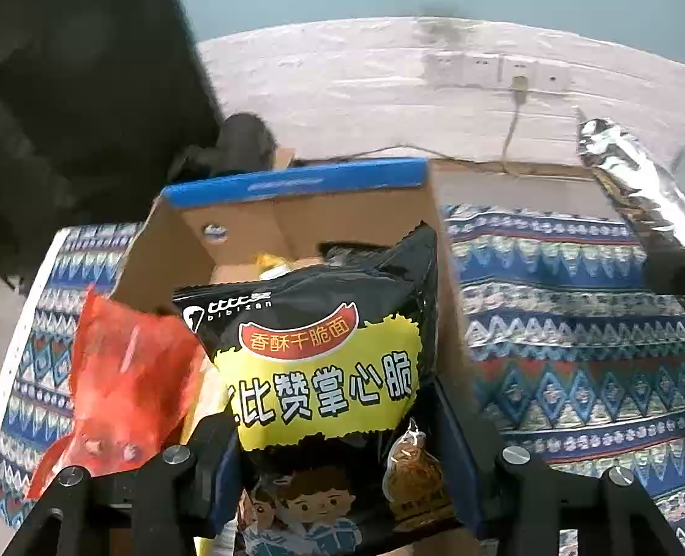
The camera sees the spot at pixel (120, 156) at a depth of 54 cm.
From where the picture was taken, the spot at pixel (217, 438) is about 8 cm away.
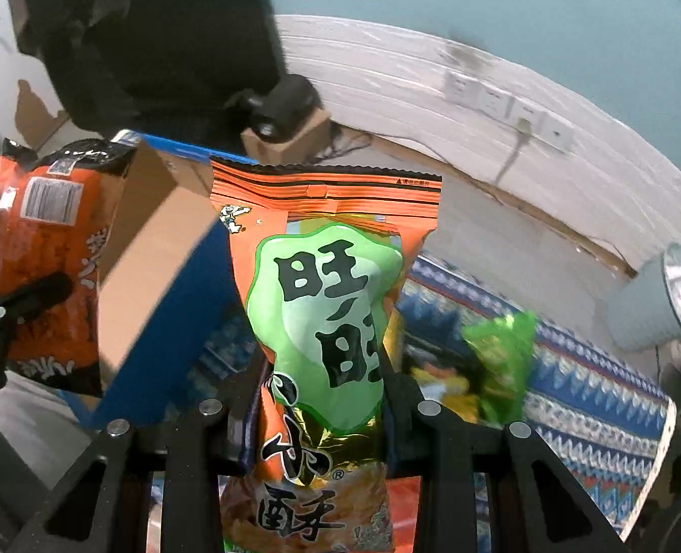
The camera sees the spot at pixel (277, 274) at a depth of 8 cm.
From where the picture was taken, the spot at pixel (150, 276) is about 37 cm away.
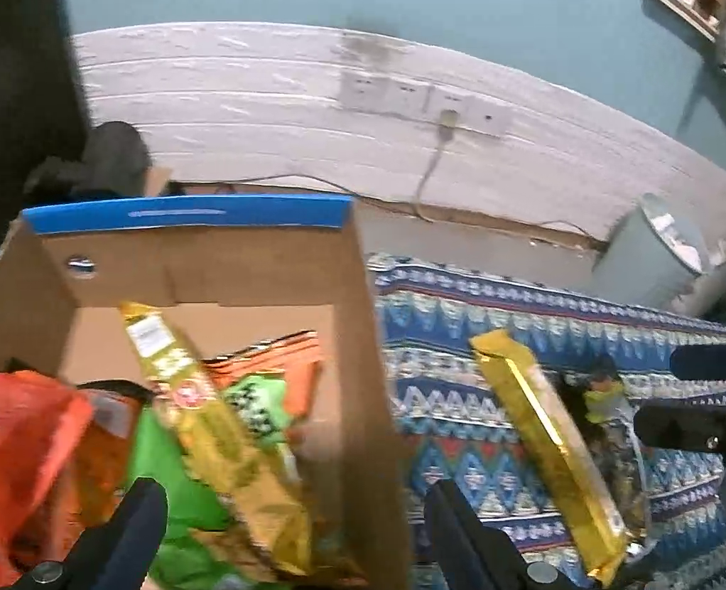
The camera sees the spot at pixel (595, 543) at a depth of 26 cm.
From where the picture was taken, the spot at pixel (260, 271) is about 31 cm away.
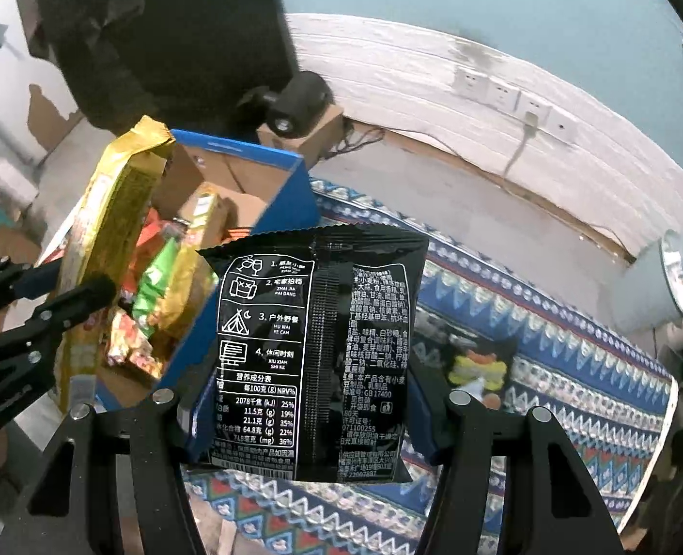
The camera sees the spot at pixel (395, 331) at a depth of 10 cm.
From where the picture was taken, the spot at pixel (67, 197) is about 105 cm away.
